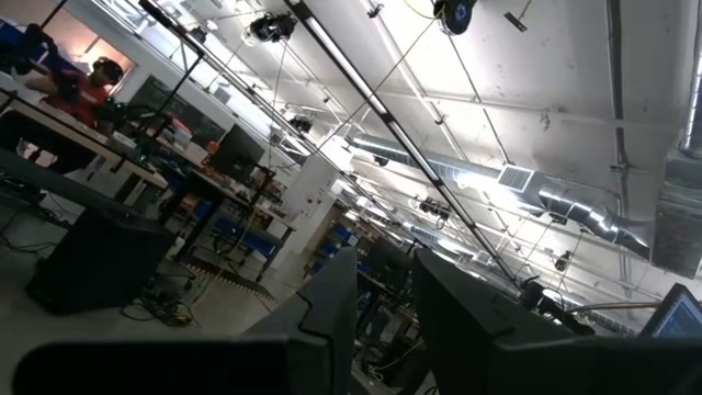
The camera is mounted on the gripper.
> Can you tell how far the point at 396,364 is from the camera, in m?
4.1 m
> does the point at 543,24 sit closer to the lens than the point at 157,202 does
yes
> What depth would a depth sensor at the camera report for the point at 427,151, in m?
5.0 m
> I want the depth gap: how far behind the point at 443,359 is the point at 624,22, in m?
2.2 m
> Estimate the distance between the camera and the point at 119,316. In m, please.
2.2 m
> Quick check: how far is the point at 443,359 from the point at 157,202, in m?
3.4 m
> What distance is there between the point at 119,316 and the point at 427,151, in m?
4.0 m
